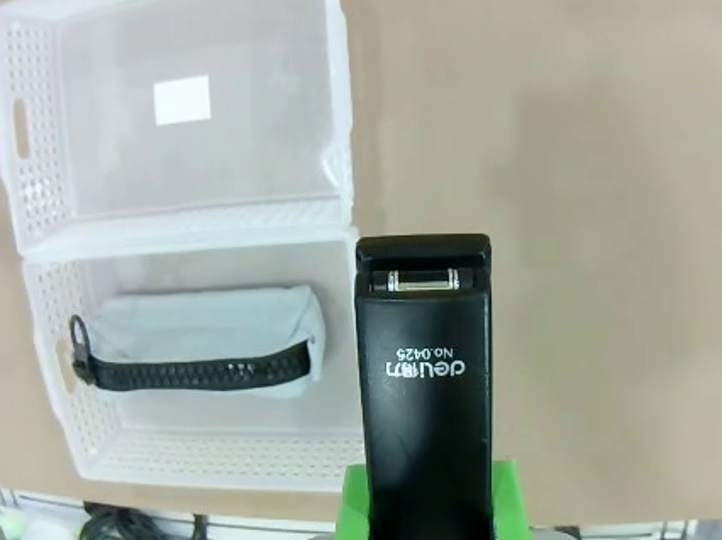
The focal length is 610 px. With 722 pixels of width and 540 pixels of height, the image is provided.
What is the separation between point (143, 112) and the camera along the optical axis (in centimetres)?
49.3

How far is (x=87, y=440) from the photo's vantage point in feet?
1.738

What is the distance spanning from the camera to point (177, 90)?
48.3 centimetres

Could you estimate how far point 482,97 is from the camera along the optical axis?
0.449 metres

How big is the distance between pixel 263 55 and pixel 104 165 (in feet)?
0.566

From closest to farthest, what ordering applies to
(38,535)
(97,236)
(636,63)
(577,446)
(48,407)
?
(636,63), (97,236), (577,446), (48,407), (38,535)

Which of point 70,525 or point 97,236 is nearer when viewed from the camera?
point 97,236

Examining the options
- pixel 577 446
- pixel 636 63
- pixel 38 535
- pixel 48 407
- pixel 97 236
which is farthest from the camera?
pixel 38 535

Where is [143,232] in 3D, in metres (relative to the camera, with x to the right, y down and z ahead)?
(-0.171, -0.031, 0.464)

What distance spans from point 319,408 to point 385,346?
0.440m

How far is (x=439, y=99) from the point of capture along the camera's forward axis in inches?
17.91

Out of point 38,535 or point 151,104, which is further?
point 38,535

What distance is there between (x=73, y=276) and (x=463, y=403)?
49.8 centimetres

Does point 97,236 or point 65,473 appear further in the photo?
point 65,473

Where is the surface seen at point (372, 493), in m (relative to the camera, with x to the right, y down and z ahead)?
(0.002, 0.046, 0.122)

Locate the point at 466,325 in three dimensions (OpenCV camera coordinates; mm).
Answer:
(20, 10, 114)

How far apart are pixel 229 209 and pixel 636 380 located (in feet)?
1.221

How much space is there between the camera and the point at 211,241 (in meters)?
0.436

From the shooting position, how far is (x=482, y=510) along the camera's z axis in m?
0.118

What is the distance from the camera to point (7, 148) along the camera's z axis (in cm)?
44.4

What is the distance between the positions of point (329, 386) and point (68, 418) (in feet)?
0.802

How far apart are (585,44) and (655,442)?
1.156ft

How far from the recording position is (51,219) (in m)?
0.498
